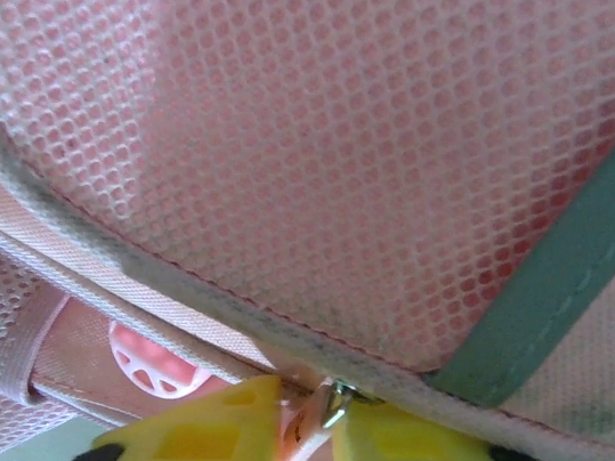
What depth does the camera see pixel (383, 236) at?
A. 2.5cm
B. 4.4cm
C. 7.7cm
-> C
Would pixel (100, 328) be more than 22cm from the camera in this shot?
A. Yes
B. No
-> B
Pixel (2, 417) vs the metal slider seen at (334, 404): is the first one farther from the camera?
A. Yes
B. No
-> A
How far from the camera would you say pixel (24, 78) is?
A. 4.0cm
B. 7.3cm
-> B
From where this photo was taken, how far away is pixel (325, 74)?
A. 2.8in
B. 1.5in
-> A
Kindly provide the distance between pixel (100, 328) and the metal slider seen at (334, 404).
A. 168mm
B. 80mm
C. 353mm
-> B
